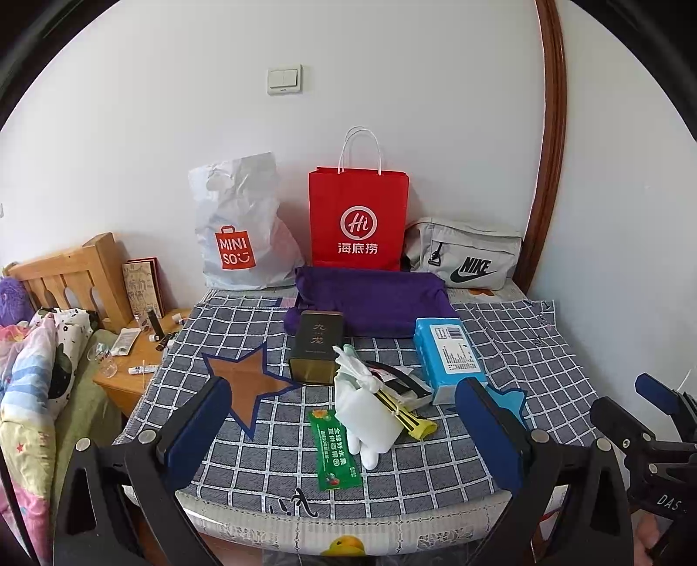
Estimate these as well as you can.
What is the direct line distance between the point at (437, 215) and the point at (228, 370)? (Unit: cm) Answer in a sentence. My estimate is 67.4 cm.
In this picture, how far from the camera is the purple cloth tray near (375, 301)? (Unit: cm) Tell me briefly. 61.9 cm.
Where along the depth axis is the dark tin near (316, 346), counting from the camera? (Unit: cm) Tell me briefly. 40.9 cm from the camera.
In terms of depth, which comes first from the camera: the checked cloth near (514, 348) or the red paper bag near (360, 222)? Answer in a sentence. That would be the checked cloth.
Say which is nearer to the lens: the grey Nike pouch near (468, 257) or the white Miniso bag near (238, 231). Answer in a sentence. The white Miniso bag is in front.
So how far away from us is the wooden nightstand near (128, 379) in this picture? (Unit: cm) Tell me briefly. About 56.3 cm from the camera.
